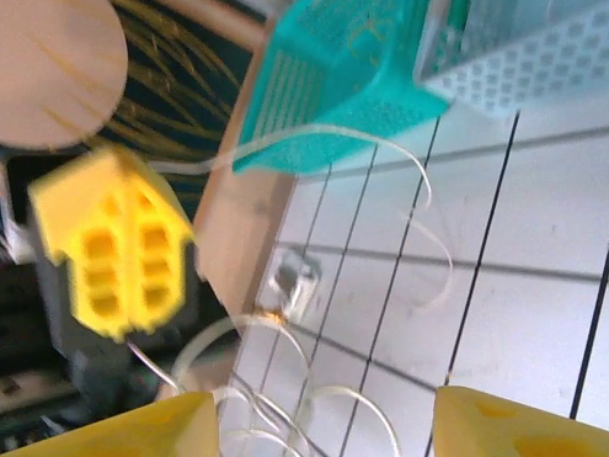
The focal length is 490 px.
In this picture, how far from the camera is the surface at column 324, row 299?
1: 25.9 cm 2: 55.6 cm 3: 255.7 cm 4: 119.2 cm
2
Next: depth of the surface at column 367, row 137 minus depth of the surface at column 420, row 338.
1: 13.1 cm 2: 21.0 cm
1
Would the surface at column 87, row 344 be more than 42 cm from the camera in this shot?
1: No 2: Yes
1
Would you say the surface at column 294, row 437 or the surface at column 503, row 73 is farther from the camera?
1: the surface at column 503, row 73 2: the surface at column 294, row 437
2
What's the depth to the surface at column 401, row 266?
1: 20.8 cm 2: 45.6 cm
2
